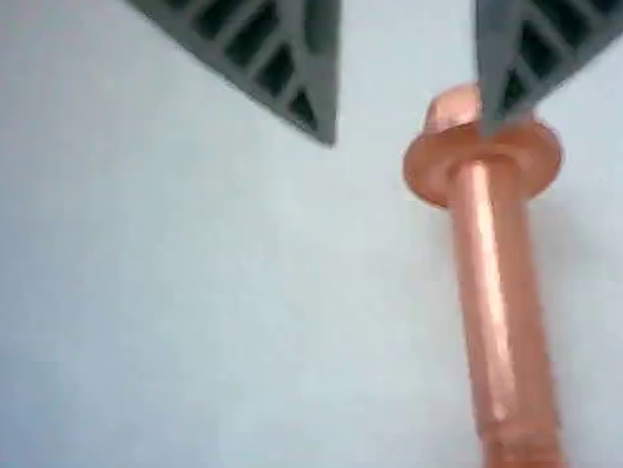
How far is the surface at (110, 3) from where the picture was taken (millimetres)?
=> ~149 millimetres
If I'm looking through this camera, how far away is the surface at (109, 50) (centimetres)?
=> ~15.4 centimetres
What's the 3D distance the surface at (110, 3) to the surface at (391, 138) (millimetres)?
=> ~84 millimetres
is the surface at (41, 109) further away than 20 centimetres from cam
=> no
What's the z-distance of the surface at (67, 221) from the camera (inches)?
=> ~7.2 inches
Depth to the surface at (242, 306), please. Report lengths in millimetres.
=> ~198 millimetres
